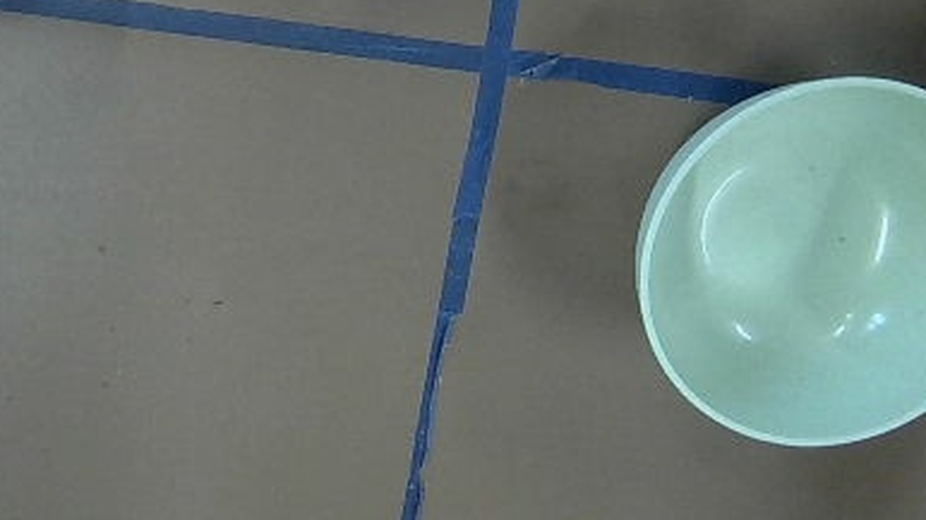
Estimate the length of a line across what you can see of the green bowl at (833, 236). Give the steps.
Actual size: about 13.3 cm
Edges: (830, 80), (830, 444)
Apparent size = 444 - 80 = 364 px
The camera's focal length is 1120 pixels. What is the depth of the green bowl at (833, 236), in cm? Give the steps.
Depth = focal length * actual size / apparent size = 1120 * 13.3 / 364 = 40.9 cm
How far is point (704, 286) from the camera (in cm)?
43.7
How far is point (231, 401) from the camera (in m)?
0.46
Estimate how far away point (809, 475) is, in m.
0.47
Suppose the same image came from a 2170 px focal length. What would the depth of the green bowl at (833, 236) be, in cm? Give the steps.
Depth = focal length * actual size / apparent size = 2170 * 13.3 / 364 = 79.3 cm
